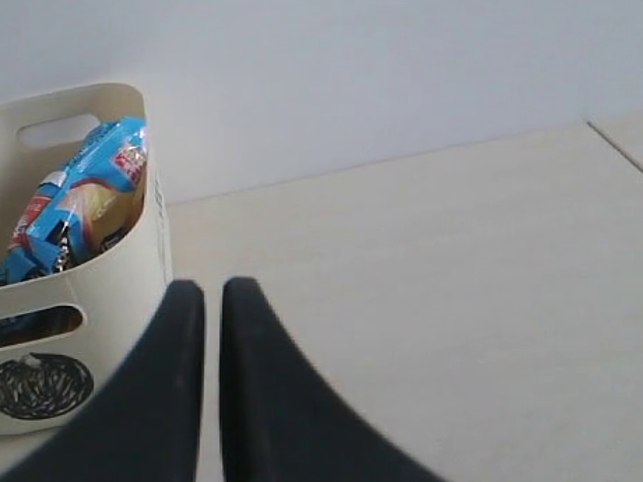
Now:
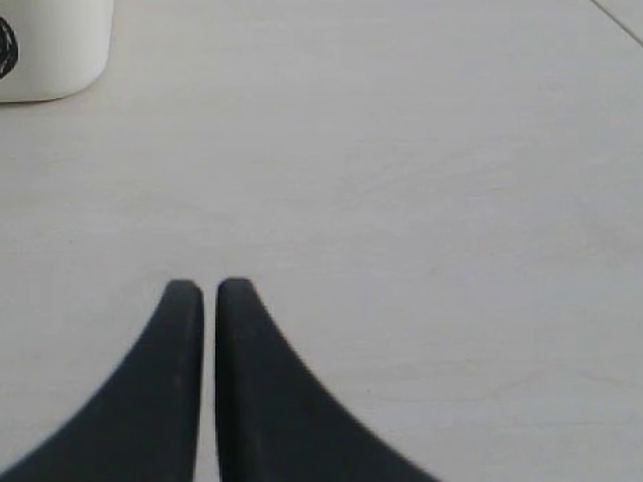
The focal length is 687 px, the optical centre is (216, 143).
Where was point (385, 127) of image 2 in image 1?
[472, 400]
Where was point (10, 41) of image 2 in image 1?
[84, 374]
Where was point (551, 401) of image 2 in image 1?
out of view
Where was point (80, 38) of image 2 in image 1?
hidden
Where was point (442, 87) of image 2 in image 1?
[520, 330]
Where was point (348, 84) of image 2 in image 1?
[422, 339]
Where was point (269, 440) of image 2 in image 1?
on the gripper
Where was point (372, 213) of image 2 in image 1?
out of view
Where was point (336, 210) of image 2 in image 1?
out of view
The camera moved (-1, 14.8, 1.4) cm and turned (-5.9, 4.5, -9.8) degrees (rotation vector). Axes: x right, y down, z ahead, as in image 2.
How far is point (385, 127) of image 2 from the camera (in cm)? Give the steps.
Match in image 1: (472, 400)
Lens distortion: small
Without the rotation = (472, 400) rotated by (5.9, -4.5, 9.8) degrees = (366, 350)
Disparity in y = 350 - 127 = 223 px
Pixels from centre = 350 - 143 = 207 px
Depth = (focal length · move down - pixels from centre · move ahead) / disparity = (687 · 14.8 - 207 · 1.4) / 223 = (10167.6 - 289.8) / 223 = 9877.8 / 223 = 44.3 cm
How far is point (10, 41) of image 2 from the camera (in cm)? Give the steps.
Match in image 1: (84, 374)
Lens distortion: small
Without the rotation = (84, 374) rotated by (5.9, -4.5, 9.8) degrees = (0, 272)
Disparity in y = 272 - 41 = 231 px
Pixels from centre = 272 - 143 = 129 px
Depth = (focal length · move down - pixels from centre · move ahead) / disparity = (687 · 14.8 - 129 · 1.4) / 231 = (10167.6 - 180.6) / 231 = 9987 / 231 = 43.2 cm
